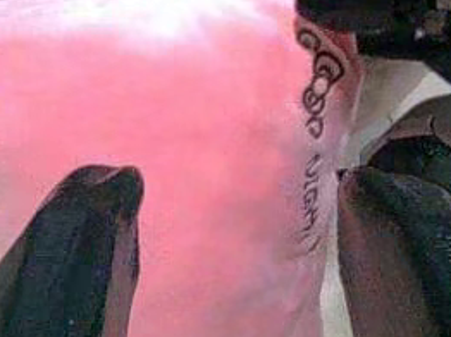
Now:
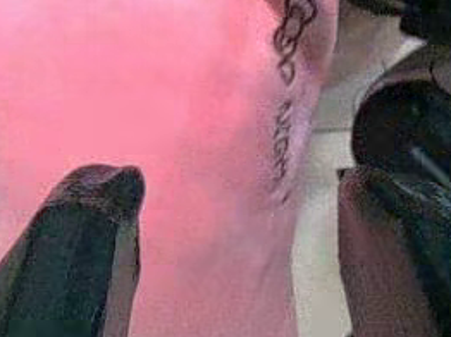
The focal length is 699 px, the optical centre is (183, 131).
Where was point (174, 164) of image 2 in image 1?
[202, 216]
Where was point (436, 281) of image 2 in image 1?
on the gripper
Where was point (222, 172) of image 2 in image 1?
[247, 222]
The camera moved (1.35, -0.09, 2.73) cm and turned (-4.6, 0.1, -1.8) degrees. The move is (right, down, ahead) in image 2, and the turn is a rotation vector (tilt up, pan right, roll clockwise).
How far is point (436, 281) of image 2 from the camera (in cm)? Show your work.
In image 1: it moves with the camera, so can't triangulate
Depth by eye ≈ 7.0 cm
